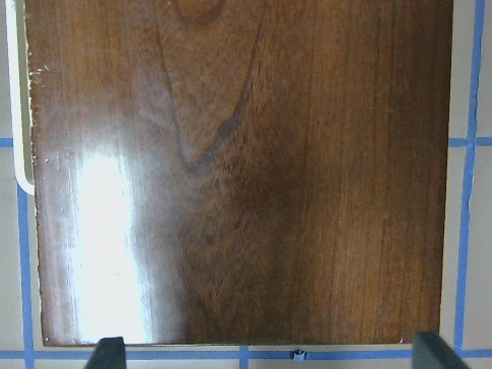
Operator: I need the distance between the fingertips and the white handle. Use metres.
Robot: approx 0.292 m
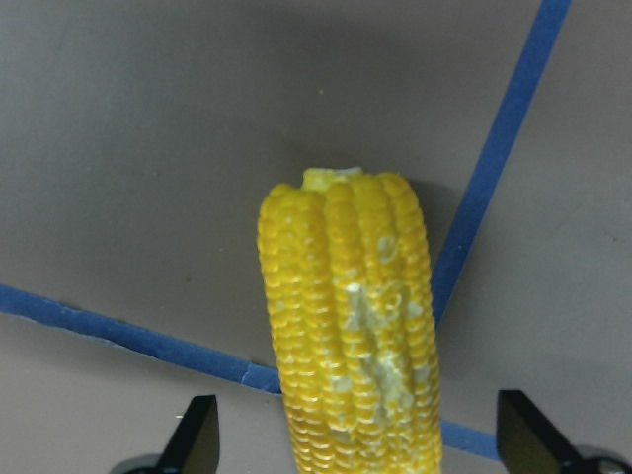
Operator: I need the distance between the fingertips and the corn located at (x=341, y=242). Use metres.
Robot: approx 0.068 m
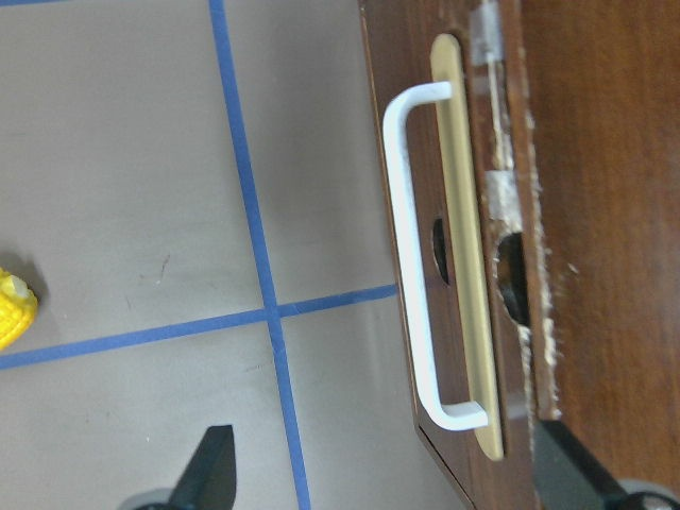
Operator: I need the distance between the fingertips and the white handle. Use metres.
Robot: approx 0.096 m
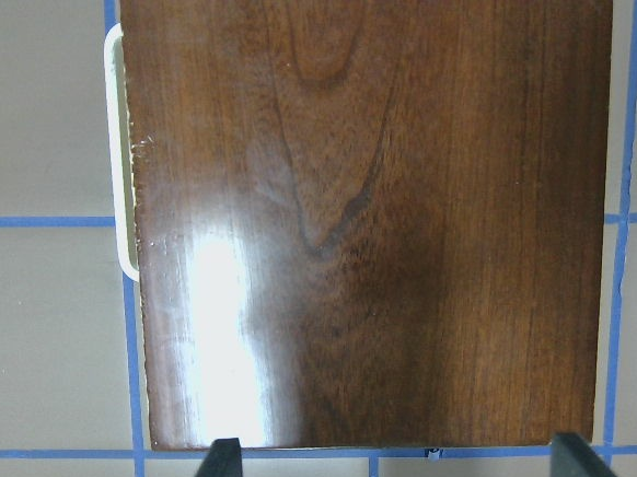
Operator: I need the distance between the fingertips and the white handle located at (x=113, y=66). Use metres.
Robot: approx 0.292 m
